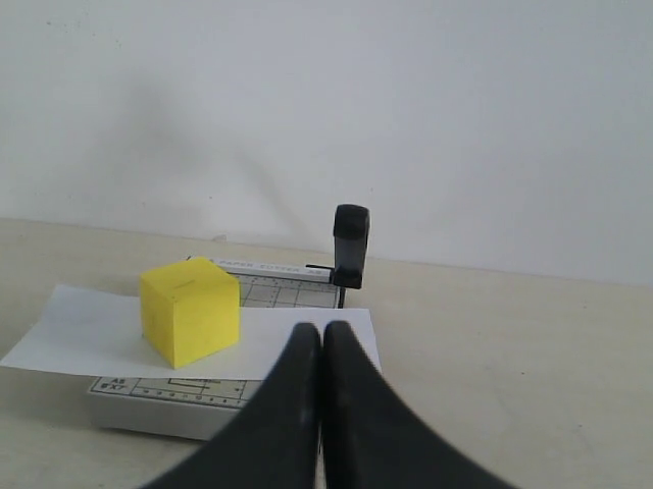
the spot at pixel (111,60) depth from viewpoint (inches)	24.9
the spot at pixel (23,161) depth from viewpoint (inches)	27.8
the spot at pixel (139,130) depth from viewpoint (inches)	26.3
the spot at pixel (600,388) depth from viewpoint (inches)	18.6
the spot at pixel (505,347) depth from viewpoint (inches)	20.5
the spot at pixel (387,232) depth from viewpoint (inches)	26.9
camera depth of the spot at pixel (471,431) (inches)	16.2
